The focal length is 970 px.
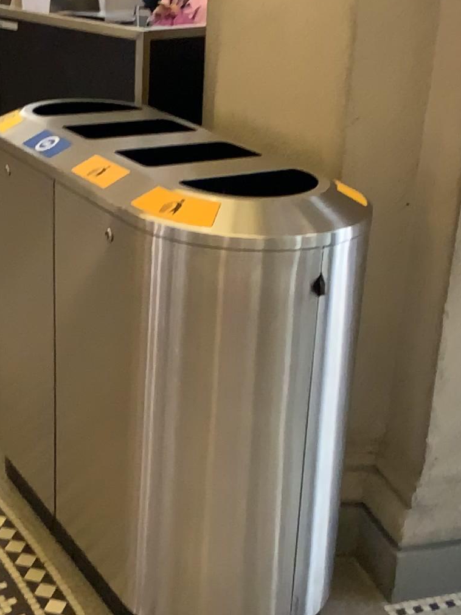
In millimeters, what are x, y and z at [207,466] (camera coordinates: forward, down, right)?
(1892, 305, -45)

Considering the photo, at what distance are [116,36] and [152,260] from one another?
1.32m

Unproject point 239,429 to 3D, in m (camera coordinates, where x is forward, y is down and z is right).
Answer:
(1.85, 0.23, 0.02)

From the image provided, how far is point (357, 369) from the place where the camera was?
2.46 m

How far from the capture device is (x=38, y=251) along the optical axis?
220 cm

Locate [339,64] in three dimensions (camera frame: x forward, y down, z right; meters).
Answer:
(2.16, -0.54, 0.24)

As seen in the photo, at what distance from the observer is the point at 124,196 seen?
1859 millimetres

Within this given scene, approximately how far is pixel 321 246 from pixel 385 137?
1.76 ft

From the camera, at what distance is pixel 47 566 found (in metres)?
2.38

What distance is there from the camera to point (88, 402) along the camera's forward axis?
212cm

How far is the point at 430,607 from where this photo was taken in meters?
2.33

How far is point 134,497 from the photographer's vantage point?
201cm

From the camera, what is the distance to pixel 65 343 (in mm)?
2151

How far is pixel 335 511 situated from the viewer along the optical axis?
245 cm
